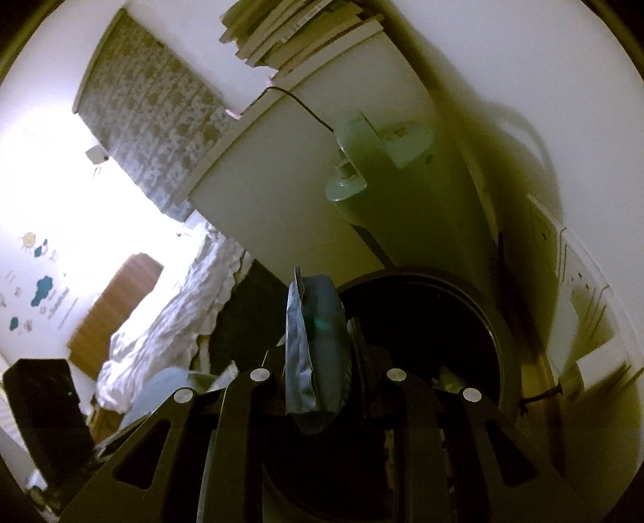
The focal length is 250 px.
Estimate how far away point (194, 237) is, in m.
2.187
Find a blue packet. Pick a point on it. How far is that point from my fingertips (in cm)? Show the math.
Where the fingertips would meet: pixel (325, 337), depth ≈ 12.9 cm
Blue packet: pixel (314, 345), depth ≈ 8.7 cm
Forward = object depth - fingertip depth = 8.7 - 12.9 = -4.2 cm
Right of the fingertips ≈ -0.4 cm
Down from the fingertips ≈ -0.9 cm
Distance = √(forward² + right² + down²) = √((-4.2)² + (-0.4)² + (-0.9)²) = 4.3 cm
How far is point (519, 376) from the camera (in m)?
0.120
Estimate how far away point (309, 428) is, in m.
0.069
